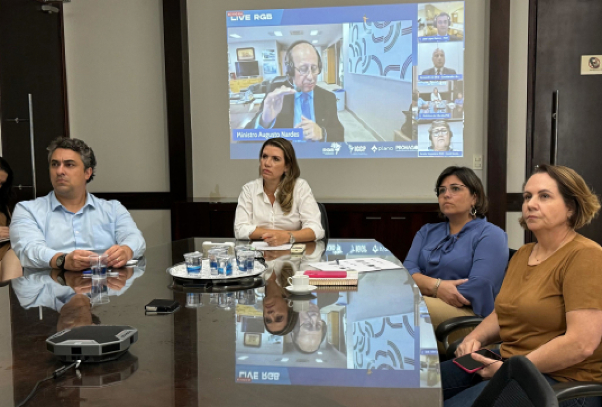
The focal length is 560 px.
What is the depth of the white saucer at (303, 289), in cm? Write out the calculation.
Endpoints: (285, 289), (316, 288)
Real span ≈ 10.6 cm
Span in the image = √((316 − 285)² + (289 − 288)²) = 31 px
Depth = focal length × real span ÷ span in the image = 560 × 10.6 ÷ 31 = 191.5 cm
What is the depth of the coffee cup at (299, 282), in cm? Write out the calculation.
Endpoints: (288, 278), (309, 278)
Real span ≈ 7.3 cm
Span in the image = 309 − 288 = 21 px
Depth = focal length × real span ÷ span in the image = 560 × 7.3 ÷ 21 = 194.7 cm
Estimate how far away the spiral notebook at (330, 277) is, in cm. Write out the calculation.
Endpoints: (303, 274), (358, 275)
Real span ≈ 20.7 cm
Span in the image = √((358 − 303)² + (275 − 274)²) = 55 px
Depth = focal length × real span ÷ span in the image = 560 × 20.7 ÷ 55 = 210.8 cm
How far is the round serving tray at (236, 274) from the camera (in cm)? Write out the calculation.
Endpoints: (168, 269), (263, 272)
Real span ≈ 37.3 cm
Span in the image = √((263 − 168)² + (272 − 269)²) = 95 px
Depth = focal length × real span ÷ span in the image = 560 × 37.3 ÷ 95 = 219.9 cm
